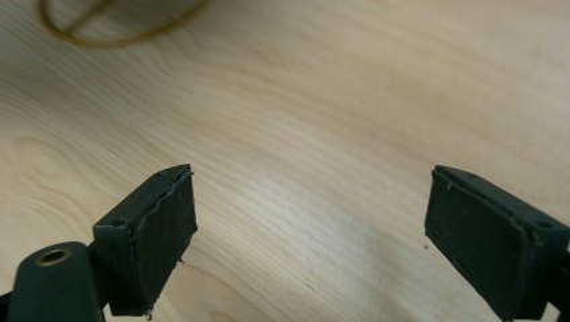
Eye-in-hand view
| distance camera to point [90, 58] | 22.7 centimetres |
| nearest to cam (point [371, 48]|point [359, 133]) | point [359, 133] |
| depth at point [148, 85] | 20.9 centimetres |
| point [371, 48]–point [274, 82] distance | 7.4 centimetres |
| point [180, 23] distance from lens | 23.8 centimetres |
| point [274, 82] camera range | 20.1 centimetres |
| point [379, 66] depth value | 20.1 centimetres |
